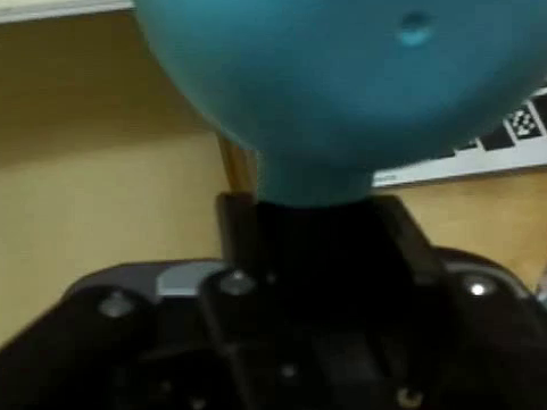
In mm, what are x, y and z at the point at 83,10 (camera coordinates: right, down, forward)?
(-430, -441, 1834)

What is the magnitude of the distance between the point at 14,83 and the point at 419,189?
2.697m

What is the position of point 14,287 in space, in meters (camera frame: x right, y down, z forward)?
(-0.925, 0.299, 2.898)

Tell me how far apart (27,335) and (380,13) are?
0.207 feet

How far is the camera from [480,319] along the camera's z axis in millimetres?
121

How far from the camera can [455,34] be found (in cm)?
11.1

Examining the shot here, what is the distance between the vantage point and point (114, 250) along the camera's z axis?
305.2 centimetres

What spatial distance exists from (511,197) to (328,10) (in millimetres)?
322

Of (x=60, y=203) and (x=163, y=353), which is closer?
(x=163, y=353)

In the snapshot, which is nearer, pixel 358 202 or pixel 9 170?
pixel 358 202

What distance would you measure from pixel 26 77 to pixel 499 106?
9.892 ft

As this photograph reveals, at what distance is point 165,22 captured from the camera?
0.383 feet

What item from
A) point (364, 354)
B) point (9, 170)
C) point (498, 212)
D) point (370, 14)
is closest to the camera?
point (370, 14)

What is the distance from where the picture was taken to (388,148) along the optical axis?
0.124 meters

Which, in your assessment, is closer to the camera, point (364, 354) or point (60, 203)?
point (364, 354)

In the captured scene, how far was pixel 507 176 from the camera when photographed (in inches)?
16.19

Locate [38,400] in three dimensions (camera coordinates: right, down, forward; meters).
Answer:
(-0.028, 0.023, 0.097)

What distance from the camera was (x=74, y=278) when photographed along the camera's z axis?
117.59 inches

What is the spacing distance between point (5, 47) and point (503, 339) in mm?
3049

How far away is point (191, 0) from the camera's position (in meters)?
0.111

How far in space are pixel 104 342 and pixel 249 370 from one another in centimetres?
2.2

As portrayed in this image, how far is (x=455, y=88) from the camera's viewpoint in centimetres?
11.7

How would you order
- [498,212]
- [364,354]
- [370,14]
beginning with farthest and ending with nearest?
[498,212], [364,354], [370,14]
